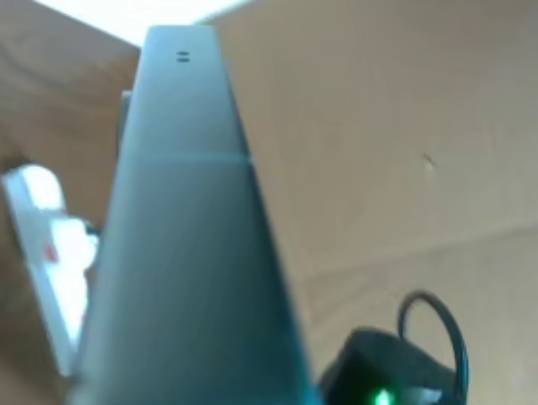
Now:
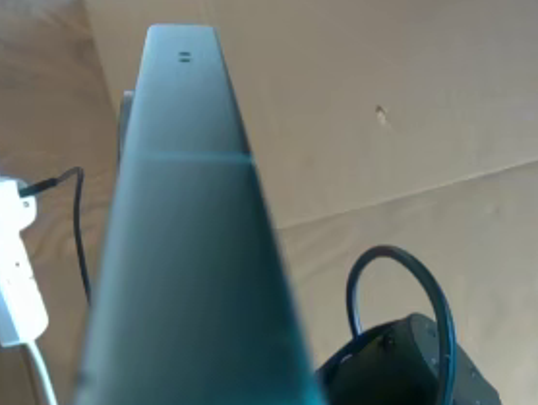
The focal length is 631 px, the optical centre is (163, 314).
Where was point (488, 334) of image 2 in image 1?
[534, 383]
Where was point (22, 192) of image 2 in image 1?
[87, 231]
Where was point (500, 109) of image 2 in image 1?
out of view
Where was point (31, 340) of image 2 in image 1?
hidden
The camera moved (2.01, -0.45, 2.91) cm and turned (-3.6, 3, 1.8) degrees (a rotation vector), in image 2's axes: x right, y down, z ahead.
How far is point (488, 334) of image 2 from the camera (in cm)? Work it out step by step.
Match in image 1: (534, 383)
Lens distortion: small
Corrected for the turn = (534, 383) rotated by (3.6, -3, -1.8) degrees = (491, 331)
Disparity in x = 491 − 488 = 3 px, too small to triangulate
Depth by eye ≈ 83.1 cm
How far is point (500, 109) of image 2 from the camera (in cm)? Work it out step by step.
Match in image 1: out of view, so can't triangulate
Depth by eye ≈ 75.9 cm
